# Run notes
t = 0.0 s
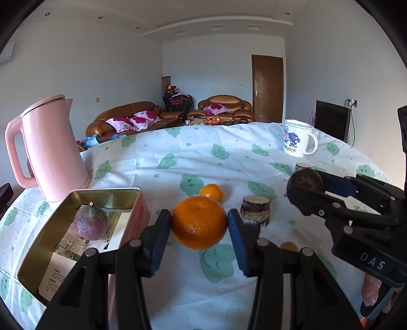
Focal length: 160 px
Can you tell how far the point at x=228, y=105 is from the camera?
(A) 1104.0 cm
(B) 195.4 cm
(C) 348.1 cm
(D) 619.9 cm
(C)
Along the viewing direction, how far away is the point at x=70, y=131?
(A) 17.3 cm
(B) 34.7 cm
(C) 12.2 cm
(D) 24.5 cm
(D)
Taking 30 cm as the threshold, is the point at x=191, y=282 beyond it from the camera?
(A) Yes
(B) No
(B)
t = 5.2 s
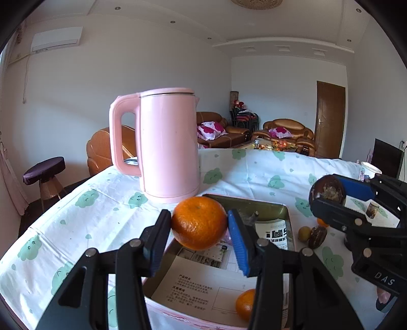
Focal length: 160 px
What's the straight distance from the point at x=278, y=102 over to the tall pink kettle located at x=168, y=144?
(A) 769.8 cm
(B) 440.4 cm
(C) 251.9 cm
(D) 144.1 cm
(B)
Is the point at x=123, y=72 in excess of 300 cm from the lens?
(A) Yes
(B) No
(B)
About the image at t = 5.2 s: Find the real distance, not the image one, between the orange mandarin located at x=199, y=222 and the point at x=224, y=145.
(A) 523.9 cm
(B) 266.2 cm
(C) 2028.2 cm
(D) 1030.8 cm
(B)
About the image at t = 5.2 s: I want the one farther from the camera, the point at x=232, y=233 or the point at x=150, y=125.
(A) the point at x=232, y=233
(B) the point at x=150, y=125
(B)
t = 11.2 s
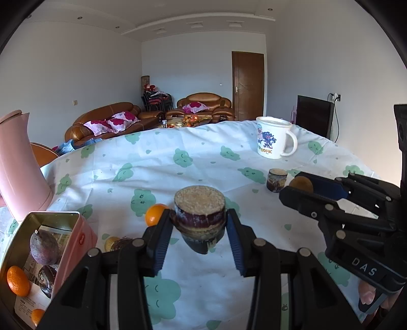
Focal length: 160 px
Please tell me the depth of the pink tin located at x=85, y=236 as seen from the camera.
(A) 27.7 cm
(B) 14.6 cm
(B)
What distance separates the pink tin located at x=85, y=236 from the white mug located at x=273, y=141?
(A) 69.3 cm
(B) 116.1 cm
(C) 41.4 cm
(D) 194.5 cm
(C)
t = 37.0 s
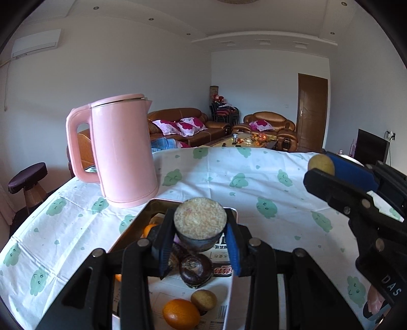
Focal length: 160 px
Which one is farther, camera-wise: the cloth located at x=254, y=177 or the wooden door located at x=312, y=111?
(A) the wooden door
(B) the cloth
(A)
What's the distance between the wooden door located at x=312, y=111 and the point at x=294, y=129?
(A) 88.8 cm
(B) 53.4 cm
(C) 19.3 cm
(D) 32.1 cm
(A)
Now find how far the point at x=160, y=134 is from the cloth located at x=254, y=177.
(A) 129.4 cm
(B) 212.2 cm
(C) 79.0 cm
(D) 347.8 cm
(B)
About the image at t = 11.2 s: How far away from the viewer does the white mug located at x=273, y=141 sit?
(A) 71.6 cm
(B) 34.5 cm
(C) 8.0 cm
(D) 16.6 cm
(B)
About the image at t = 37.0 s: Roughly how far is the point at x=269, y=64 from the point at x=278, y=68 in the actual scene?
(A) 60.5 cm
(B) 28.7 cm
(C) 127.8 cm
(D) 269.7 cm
(B)
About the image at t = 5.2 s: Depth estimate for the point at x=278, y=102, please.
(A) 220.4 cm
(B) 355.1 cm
(B)
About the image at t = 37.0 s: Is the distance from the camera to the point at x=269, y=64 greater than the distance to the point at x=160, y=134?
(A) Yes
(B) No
(A)
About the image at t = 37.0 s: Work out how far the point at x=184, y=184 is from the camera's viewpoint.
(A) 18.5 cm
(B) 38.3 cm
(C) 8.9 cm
(B)
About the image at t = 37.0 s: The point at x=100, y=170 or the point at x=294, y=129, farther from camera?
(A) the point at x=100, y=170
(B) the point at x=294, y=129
(B)
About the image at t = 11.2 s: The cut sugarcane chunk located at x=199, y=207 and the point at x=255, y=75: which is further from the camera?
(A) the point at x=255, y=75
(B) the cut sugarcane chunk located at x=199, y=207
(A)
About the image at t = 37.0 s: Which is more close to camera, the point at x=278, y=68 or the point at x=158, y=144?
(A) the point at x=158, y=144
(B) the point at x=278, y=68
(A)
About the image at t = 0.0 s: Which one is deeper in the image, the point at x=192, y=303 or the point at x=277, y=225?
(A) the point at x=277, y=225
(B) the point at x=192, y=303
(A)
